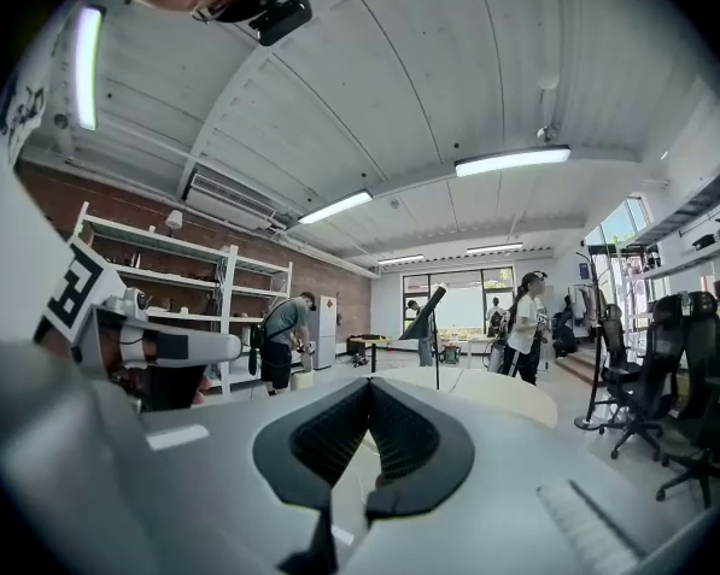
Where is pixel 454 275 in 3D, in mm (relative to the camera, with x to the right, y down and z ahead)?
(2568, -337, 4601)

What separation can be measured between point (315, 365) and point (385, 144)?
3402mm

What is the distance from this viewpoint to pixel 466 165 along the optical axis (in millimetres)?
1246

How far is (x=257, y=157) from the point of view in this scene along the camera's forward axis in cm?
159.4

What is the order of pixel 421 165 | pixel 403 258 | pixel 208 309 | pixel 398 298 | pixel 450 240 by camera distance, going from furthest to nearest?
pixel 398 298 → pixel 403 258 → pixel 450 240 → pixel 208 309 → pixel 421 165

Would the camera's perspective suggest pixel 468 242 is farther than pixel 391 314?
No

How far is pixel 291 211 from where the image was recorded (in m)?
2.667

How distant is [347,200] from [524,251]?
440.4 cm

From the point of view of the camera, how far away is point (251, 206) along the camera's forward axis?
2.248 meters

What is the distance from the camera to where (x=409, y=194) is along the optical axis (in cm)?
224.9

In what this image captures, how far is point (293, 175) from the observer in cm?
192.7

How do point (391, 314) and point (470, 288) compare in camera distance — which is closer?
point (470, 288)

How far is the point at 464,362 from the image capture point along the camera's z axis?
341.8 cm

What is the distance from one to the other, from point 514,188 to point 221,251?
3.778 metres

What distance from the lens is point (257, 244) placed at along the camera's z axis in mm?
2893

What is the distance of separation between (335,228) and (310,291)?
4.631 feet

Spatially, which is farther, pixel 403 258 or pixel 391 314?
pixel 391 314

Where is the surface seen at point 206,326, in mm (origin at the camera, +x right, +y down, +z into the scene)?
(-2101, 517, 2071)

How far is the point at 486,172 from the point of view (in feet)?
5.287

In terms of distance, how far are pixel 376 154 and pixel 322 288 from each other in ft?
9.891

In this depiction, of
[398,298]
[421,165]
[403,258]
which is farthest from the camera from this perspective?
[398,298]

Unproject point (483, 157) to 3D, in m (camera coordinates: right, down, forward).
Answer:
(1.005, -1.094, 1.134)

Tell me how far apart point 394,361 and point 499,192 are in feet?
12.103
